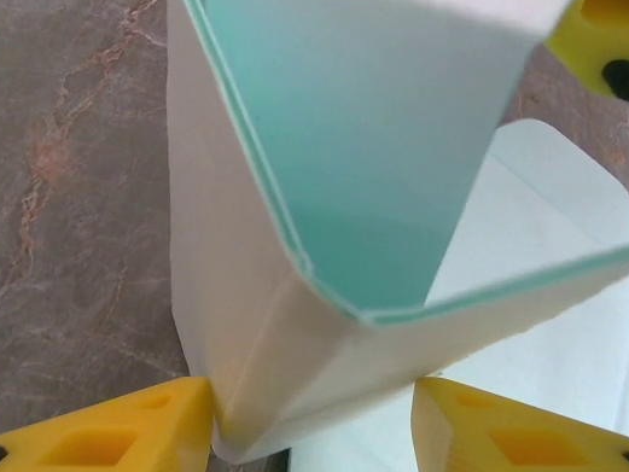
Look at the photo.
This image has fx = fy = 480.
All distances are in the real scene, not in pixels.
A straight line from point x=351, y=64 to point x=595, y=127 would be 28.2 centimetres long.
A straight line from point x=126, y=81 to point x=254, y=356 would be 12.8 centimetres long.
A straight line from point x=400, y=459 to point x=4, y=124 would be 15.1 centimetres long.
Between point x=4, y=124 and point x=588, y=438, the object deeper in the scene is point x=4, y=124.
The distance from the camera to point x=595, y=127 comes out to 27.6 centimetres.
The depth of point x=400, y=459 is 14.1 centimetres.
